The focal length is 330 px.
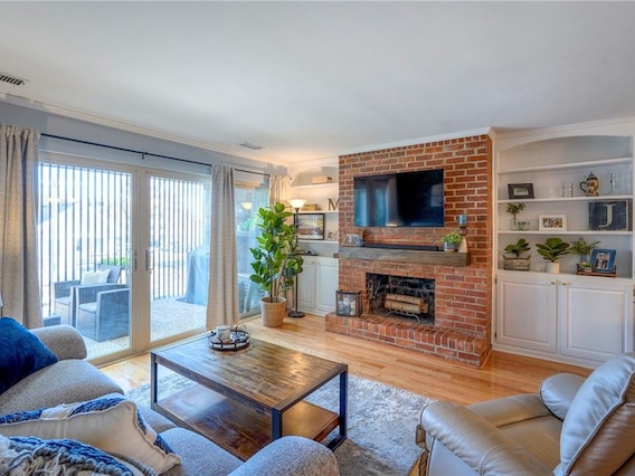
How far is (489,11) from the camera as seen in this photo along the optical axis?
5.19 ft

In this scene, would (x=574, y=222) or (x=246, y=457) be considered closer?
(x=246, y=457)

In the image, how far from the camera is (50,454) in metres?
0.78

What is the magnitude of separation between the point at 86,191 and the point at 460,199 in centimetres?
377

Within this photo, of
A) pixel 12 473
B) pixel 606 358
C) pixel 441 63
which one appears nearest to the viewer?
pixel 12 473

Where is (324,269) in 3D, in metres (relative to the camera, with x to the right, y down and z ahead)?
(0.11, 0.48, 4.96)

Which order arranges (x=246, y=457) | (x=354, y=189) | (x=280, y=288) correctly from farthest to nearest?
1. (x=280, y=288)
2. (x=354, y=189)
3. (x=246, y=457)

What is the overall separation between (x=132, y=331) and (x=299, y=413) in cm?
227

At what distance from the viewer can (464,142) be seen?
352 centimetres

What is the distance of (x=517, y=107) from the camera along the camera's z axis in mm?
2811

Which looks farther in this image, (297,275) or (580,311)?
(297,275)

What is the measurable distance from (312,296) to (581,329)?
322 cm

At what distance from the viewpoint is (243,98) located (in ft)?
8.60

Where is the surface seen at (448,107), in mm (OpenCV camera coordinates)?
(1112, -1104, 2813)

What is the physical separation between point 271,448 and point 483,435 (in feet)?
2.63

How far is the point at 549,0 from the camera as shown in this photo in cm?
150

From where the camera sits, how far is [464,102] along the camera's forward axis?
106 inches

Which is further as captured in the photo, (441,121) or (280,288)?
(280,288)

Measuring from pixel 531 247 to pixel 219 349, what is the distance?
11.4 ft

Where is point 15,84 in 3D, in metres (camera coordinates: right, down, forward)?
(-2.19, -1.11, 2.35)

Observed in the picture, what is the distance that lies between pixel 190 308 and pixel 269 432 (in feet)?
8.33

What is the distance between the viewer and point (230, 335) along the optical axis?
2479mm

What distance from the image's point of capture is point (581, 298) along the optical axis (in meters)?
3.24
